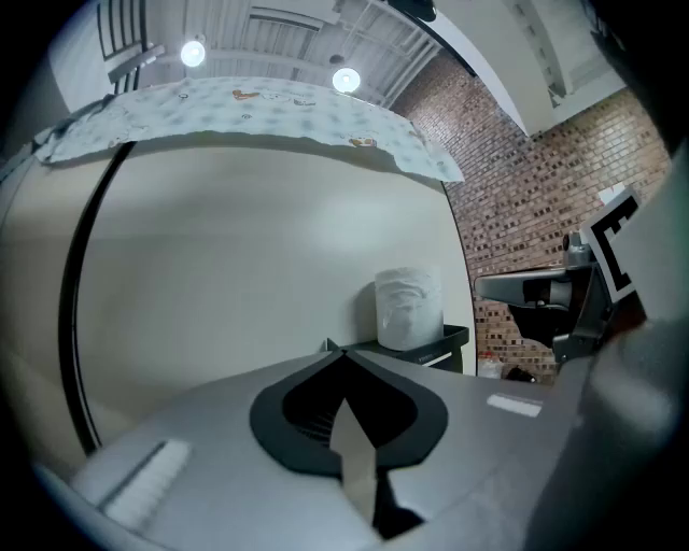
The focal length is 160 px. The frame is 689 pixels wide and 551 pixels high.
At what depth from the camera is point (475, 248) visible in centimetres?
169.2

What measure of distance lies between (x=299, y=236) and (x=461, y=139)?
3.072 meters

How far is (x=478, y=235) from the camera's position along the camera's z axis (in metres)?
1.652

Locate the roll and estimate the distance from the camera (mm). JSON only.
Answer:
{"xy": [407, 306], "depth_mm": 184}

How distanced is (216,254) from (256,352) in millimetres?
144

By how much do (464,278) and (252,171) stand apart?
0.531m

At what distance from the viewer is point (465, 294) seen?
35.9 centimetres

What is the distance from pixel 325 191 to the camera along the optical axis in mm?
277

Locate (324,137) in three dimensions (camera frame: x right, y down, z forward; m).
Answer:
(-0.043, -0.290, 0.286)

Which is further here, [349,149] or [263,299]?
[349,149]

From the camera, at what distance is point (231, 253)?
0.652 feet

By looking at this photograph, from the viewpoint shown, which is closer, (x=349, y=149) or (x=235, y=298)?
(x=235, y=298)

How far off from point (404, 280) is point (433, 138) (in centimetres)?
65.2

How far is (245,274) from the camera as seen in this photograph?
20.1cm

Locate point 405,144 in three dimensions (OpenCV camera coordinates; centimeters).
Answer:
(19.2, -40.9, 42.0)

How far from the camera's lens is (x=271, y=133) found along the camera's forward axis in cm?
23.7

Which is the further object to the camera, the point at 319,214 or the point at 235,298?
the point at 319,214

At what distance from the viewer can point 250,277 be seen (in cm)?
20.2
